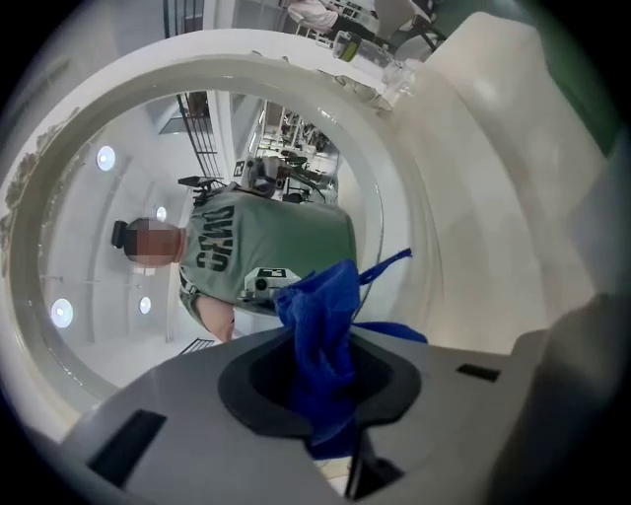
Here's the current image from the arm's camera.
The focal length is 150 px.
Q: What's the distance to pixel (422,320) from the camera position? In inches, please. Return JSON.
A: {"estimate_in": 5.2}
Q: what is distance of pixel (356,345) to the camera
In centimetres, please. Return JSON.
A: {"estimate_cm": 7.5}
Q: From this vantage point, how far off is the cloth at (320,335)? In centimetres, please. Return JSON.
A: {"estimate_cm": 8.1}
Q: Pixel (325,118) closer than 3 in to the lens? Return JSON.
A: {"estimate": false}
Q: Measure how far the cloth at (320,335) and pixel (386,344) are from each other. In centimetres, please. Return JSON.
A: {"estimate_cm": 3.7}
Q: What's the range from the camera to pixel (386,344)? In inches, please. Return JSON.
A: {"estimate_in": 2.6}
